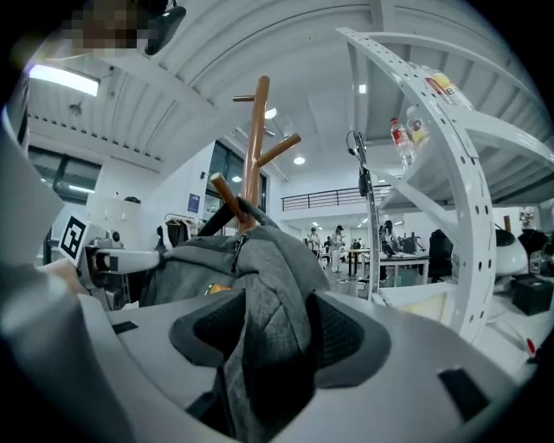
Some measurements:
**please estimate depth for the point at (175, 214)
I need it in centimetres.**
234.9

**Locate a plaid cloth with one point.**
can't see any plaid cloth

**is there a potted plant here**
nope

